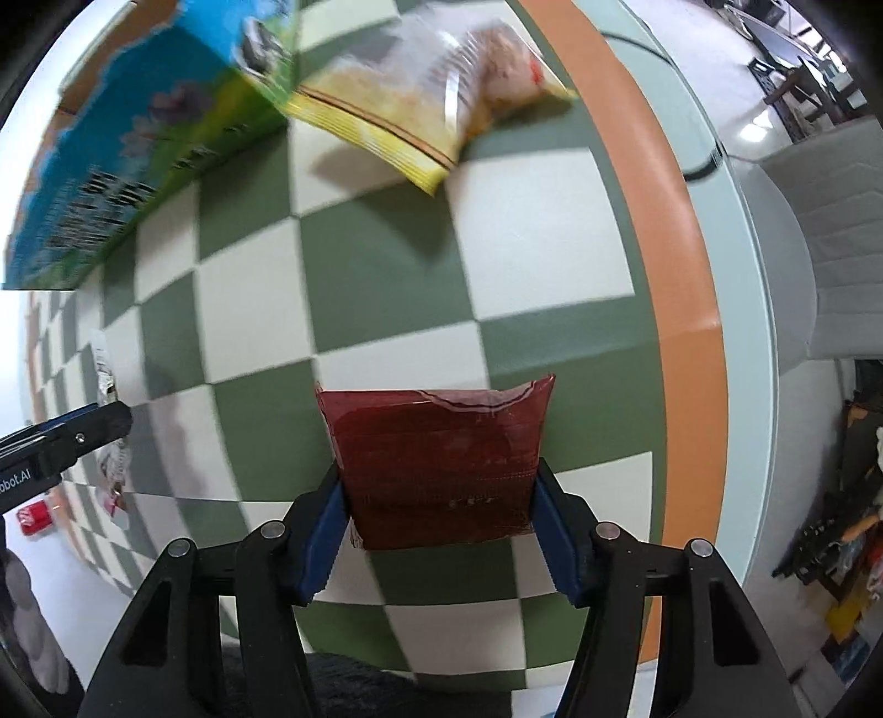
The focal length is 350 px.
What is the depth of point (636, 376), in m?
0.14
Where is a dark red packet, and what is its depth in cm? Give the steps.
Position in the image: (434, 467)
Edges: (341, 470), (538, 458)
Apparent size = sqrt((538 - 341)**2 + (470 - 458)**2) = 197 px
Real size ~ 6.2 cm
Distance from the camera = focal length * real size / apparent size = 350 * 6.2 / 197 = 11.0 cm
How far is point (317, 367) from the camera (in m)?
0.16
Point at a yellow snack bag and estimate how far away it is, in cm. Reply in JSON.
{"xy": [418, 115], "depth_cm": 10.4}
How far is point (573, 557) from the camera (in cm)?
6.8
